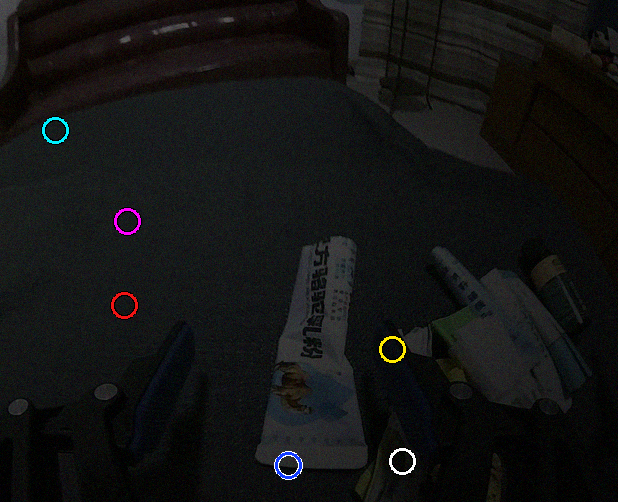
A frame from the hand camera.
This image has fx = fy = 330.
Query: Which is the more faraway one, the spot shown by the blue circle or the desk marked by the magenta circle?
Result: the desk marked by the magenta circle
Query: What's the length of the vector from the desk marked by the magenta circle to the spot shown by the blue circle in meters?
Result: 0.182 m
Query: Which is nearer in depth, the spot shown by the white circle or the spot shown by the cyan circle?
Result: the spot shown by the white circle
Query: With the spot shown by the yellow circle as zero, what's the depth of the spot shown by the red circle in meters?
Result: 0.059 m
